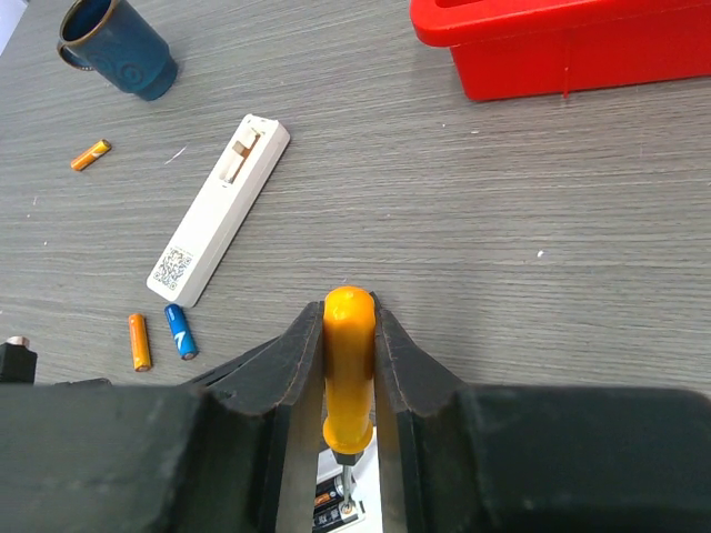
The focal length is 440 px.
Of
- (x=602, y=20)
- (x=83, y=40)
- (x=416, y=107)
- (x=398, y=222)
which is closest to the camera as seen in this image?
(x=602, y=20)

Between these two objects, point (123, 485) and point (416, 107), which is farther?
point (416, 107)

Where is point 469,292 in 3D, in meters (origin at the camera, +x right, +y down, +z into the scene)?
(0.061, 0.014, 0.237)

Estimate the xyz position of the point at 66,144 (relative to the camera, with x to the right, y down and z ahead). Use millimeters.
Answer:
(-309, -129, 457)

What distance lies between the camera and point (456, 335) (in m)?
0.232

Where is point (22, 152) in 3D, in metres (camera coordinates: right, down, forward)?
(-0.379, -0.129, 0.488)

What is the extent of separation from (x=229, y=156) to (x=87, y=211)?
0.177 meters

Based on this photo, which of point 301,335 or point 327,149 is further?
point 327,149

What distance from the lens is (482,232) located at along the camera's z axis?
0.807 ft

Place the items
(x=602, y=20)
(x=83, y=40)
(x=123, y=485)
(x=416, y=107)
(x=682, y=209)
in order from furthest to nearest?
(x=83, y=40) → (x=416, y=107) → (x=682, y=209) → (x=602, y=20) → (x=123, y=485)

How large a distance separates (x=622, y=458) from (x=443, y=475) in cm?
1.4

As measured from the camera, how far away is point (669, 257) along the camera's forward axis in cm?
20.6

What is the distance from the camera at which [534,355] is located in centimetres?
21.3

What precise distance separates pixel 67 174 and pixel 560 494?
0.520 meters

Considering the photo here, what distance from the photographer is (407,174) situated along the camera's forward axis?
11.00 inches

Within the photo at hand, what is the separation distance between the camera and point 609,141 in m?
0.237

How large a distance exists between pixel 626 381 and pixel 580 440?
199 millimetres

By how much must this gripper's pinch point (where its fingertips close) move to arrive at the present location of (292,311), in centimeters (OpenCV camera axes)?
(-3.8, 1.1, 12.6)

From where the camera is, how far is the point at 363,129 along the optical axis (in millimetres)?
307

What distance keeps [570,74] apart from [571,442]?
0.847 feet

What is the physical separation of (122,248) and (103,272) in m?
0.025

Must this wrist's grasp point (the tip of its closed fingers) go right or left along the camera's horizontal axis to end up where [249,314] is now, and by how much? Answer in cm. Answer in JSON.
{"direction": "left", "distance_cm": 6.8}

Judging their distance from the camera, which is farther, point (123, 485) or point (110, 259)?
point (110, 259)

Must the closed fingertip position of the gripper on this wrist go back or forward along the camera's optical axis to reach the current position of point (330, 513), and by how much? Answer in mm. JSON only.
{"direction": "forward", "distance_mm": 57}

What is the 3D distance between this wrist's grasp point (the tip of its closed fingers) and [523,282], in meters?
0.120

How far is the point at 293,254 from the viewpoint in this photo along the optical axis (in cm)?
29.1

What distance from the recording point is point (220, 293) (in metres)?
0.304
